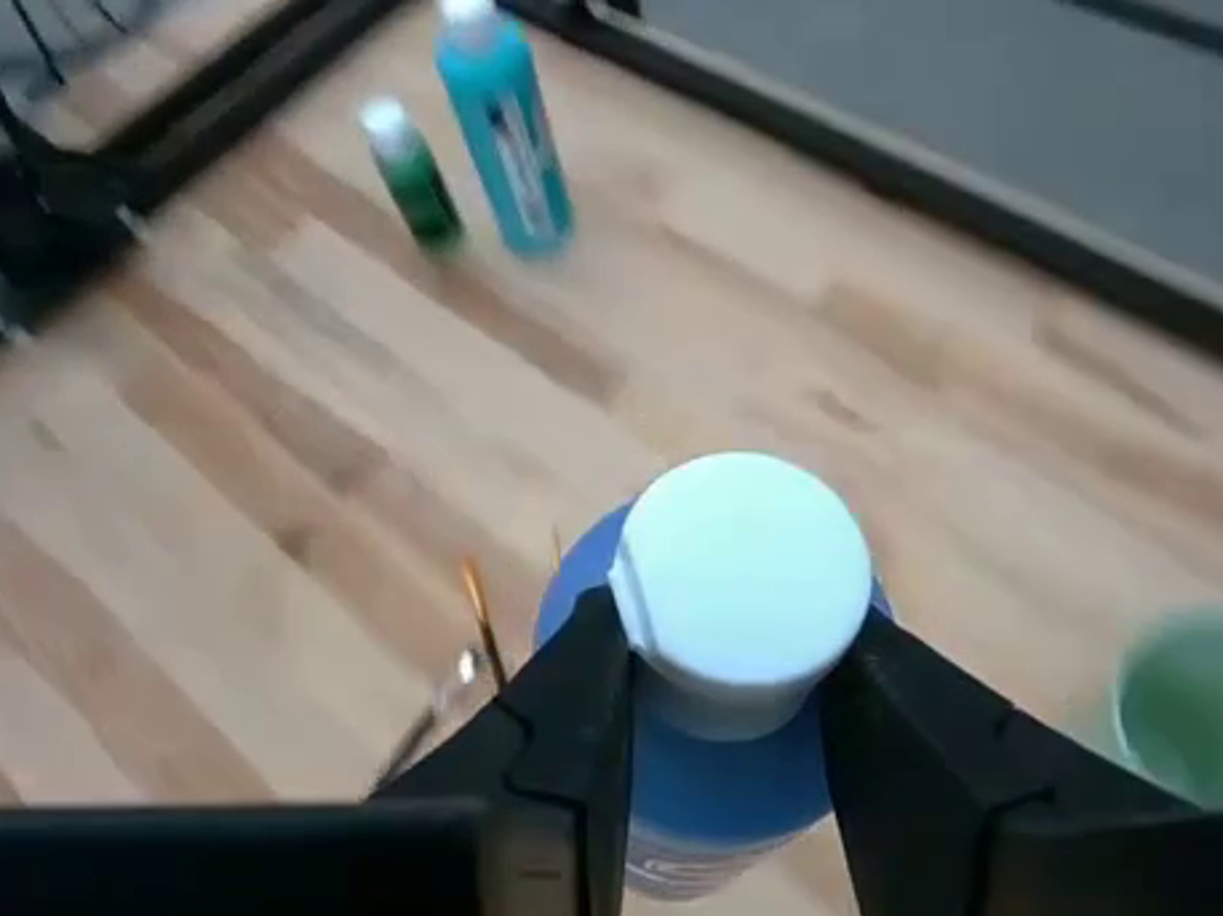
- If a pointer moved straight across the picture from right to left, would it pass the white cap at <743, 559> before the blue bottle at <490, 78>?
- yes
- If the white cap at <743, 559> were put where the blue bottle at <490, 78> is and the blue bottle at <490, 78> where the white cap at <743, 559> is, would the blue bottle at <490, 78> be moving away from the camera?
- no
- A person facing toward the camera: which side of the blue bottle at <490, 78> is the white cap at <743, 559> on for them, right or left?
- left
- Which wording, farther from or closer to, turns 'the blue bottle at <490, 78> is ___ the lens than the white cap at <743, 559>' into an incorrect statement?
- closer to
